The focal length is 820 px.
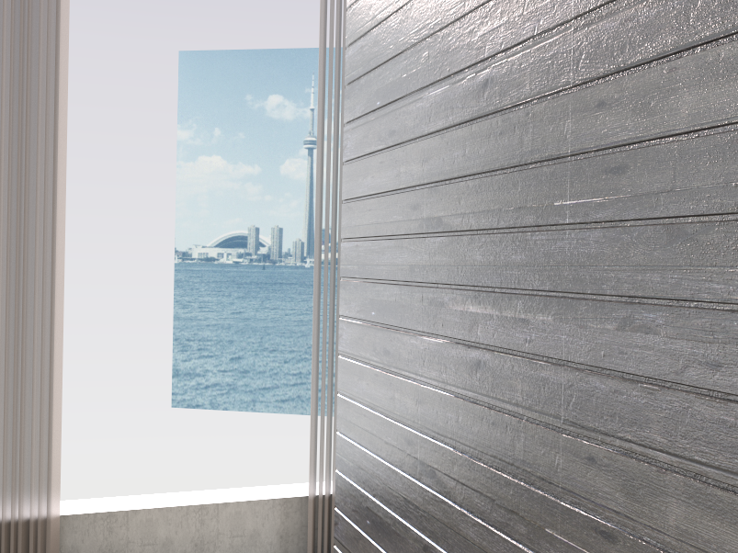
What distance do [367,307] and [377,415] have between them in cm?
32

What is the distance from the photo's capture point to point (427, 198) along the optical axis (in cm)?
207

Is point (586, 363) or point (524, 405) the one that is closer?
point (586, 363)

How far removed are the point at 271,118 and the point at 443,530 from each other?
104 feet

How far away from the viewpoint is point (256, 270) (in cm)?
3291

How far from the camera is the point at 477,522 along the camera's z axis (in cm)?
180

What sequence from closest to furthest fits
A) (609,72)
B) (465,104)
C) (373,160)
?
(609,72)
(465,104)
(373,160)

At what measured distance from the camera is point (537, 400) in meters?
1.59

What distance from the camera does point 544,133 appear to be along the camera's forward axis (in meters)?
1.58

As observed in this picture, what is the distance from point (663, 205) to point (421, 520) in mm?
1127

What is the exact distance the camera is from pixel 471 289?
1.86 metres

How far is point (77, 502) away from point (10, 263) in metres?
0.95

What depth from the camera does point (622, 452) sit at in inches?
53.6

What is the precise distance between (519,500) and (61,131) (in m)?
2.03

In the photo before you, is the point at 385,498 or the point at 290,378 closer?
the point at 385,498

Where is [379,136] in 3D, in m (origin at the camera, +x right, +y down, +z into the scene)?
(0.03, -0.41, 2.38)

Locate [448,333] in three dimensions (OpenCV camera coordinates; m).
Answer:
(0.19, 0.14, 1.95)

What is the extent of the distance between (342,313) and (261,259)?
30.5 m

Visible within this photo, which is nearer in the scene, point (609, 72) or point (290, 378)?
point (609, 72)

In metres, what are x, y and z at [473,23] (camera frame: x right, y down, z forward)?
(0.24, -0.58, 1.86)

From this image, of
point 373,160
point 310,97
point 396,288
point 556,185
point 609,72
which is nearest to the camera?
point 609,72

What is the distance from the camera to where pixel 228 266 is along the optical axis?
33.1 m

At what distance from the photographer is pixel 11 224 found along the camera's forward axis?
108 inches
